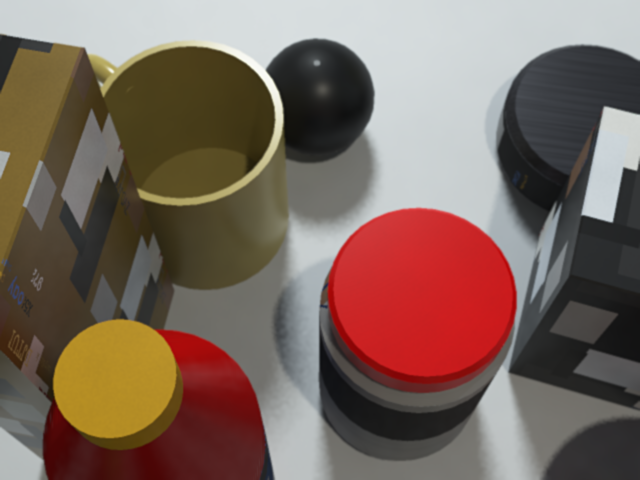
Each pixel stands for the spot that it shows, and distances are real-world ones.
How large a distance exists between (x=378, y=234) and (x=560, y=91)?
0.561 feet

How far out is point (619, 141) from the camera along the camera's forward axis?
34.9 cm

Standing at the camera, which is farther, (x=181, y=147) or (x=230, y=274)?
(x=181, y=147)

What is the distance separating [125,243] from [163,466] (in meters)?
0.12

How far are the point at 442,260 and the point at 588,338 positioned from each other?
8.2 cm

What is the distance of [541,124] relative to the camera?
0.45 meters

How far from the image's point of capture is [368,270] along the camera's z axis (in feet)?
1.06

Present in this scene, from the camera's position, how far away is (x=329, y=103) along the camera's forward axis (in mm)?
432

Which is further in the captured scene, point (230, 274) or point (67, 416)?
point (230, 274)

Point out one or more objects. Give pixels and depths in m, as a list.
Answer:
- bottle (150, 411): 0.226 m
- can (560, 114): 0.448 m

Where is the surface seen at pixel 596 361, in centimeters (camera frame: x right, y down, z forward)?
(11.4, 5.0, 38.7)

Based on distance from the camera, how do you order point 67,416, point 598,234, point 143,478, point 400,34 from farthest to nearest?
point 400,34 → point 598,234 → point 143,478 → point 67,416

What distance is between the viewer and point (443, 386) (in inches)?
12.37

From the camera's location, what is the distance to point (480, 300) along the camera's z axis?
320mm

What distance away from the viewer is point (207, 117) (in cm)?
44.9

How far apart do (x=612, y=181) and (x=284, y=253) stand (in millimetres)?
170

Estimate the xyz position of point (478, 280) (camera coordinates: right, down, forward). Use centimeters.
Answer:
(5.5, 1.4, 32.3)

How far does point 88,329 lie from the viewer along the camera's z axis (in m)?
0.23
